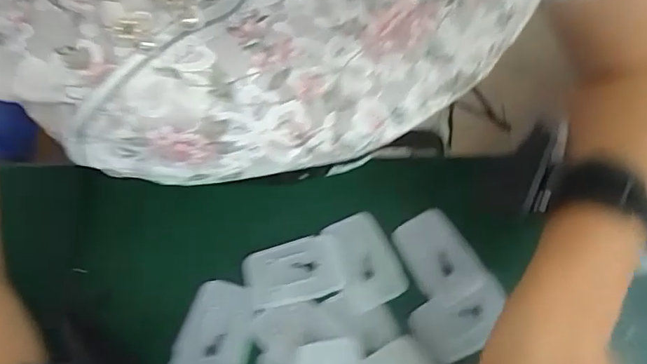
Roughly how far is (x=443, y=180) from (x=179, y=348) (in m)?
0.254

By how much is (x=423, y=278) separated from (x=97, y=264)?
0.257m

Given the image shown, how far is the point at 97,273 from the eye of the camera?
0.397 m

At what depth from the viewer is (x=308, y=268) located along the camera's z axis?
367mm

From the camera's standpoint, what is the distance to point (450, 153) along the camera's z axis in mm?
429

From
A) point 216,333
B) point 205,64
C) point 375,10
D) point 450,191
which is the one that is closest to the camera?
point 375,10

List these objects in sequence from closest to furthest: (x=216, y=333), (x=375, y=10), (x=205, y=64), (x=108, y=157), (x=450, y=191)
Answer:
(x=375, y=10) < (x=205, y=64) < (x=108, y=157) < (x=216, y=333) < (x=450, y=191)

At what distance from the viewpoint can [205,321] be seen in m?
0.353

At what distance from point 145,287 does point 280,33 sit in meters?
0.280

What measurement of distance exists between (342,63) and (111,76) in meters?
0.106

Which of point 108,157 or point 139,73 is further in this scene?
point 108,157

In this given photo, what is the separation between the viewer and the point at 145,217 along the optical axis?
0.429 meters

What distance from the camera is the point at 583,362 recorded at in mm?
250

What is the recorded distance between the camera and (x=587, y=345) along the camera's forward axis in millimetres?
253

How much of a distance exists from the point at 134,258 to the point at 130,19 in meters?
0.258

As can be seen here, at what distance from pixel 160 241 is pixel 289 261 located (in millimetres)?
134

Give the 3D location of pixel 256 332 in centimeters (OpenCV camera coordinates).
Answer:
(-4.7, 10.6, 35.1)

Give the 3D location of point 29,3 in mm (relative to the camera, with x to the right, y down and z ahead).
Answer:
(-125, -76, 209)

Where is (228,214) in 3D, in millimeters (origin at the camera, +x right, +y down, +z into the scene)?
(-88, 31, 463)

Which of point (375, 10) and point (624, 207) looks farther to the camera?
point (624, 207)

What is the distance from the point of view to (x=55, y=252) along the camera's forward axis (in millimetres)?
376

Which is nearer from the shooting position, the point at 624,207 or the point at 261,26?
the point at 261,26

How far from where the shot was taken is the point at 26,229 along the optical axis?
0.364m
